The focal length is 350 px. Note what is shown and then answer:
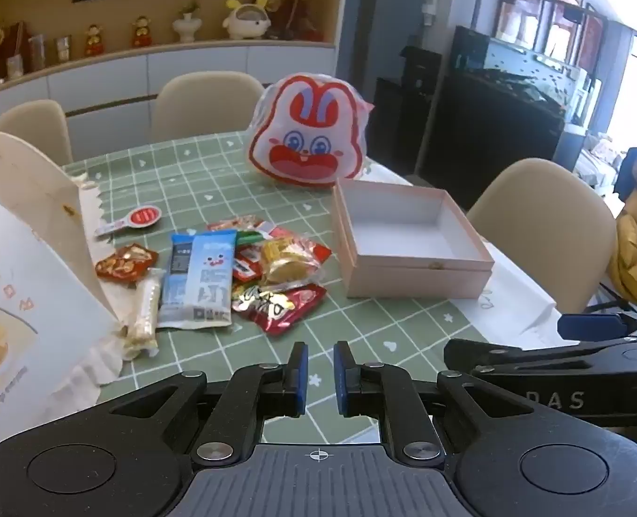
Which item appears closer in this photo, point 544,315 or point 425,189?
point 544,315

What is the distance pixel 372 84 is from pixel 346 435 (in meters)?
3.298

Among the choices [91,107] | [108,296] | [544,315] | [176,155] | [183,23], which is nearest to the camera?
[108,296]

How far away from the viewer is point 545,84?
1.666 metres

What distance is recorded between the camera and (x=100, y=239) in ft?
1.544

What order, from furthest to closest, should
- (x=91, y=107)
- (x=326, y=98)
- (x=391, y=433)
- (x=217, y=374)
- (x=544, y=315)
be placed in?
(x=91, y=107) → (x=326, y=98) → (x=544, y=315) → (x=217, y=374) → (x=391, y=433)

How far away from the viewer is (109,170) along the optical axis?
630 millimetres

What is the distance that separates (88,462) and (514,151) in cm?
237.5

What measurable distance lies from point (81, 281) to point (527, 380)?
1.370 feet

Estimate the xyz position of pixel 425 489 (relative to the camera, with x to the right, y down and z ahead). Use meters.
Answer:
(0.018, 0.039, 0.048)

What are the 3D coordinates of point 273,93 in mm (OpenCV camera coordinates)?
(-79, -293, 570)

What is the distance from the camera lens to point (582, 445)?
50mm

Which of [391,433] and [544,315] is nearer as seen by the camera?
[391,433]

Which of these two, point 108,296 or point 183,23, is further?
point 183,23

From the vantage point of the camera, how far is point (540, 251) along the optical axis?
0.750 meters

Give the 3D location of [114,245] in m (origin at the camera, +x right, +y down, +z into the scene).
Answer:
(-0.310, -0.021, 0.469)

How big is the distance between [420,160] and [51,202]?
2675 millimetres

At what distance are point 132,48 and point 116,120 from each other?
1.266 feet

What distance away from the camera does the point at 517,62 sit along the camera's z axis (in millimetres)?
1795

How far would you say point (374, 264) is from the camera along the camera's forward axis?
1.371 ft

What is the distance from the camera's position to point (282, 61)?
1.389 m

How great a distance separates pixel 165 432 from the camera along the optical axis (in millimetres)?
63

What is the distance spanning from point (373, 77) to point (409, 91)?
92.9 centimetres
